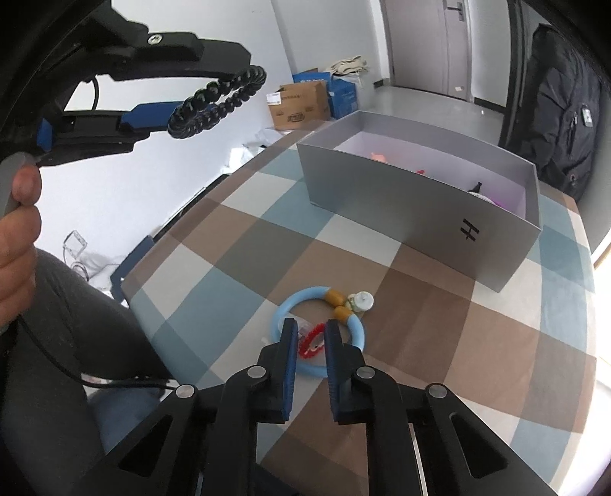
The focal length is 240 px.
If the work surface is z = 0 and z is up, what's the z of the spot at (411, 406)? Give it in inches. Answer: 2.1 inches
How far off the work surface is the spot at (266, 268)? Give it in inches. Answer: 0.0 inches
